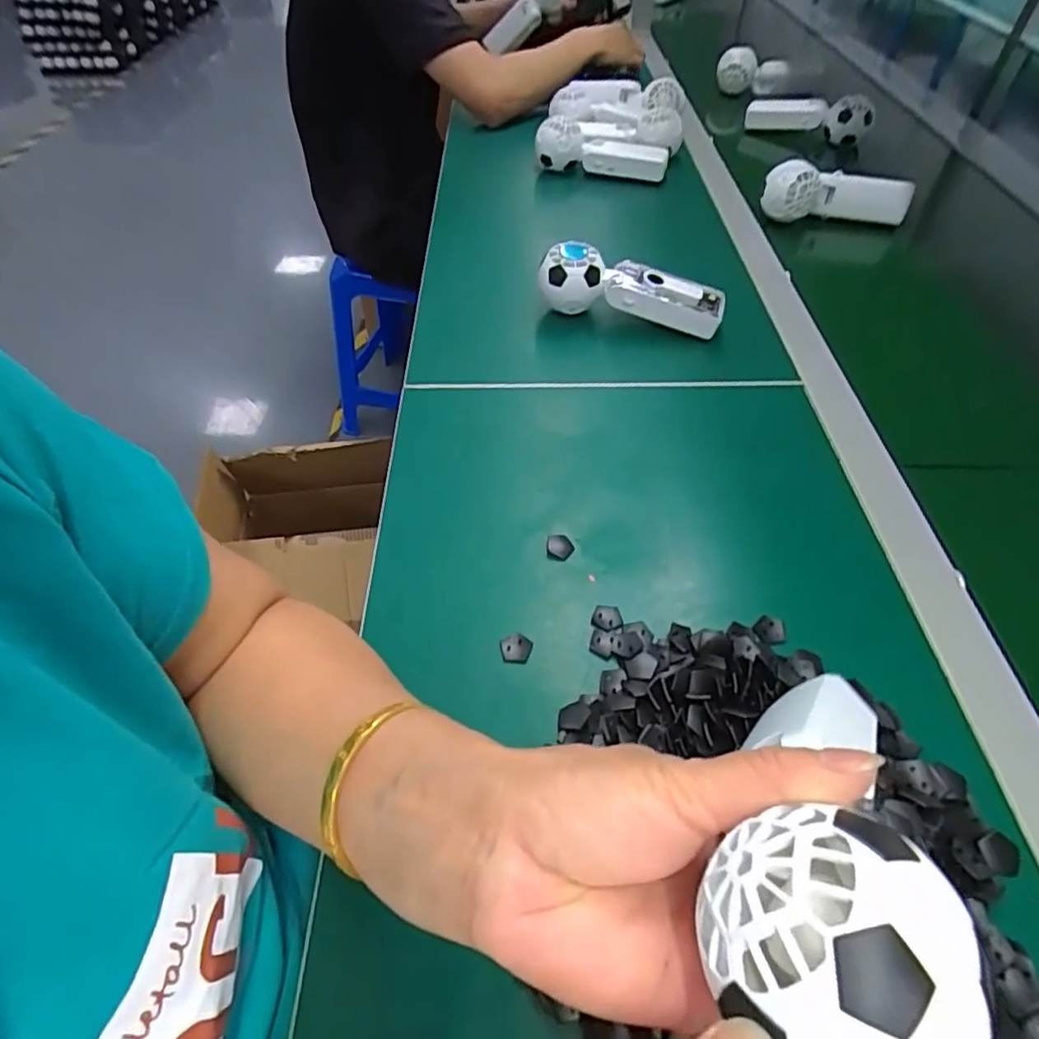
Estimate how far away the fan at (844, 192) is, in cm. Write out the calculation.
Opposite edges: (762, 191), (913, 196)
Physical size: about 17.7 cm
Size in pixels = sqrt((913 - 762)^2 + (196 - 191)^2) = 151 px
Focal length: about 600 px
Depth = focal length * physical size / size in pixels = 600 * 17.7 / 151 = 70.3 cm
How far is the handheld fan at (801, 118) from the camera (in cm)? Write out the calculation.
Opposite edges: (743, 125), (874, 118)
Physical size: about 19.5 cm
Size in pixels = sqrt((874 - 743)^2 + (125 - 118)^2) = 131 px
Depth = focal length * physical size / size in pixels = 600 * 19.5 / 131 = 89.3 cm
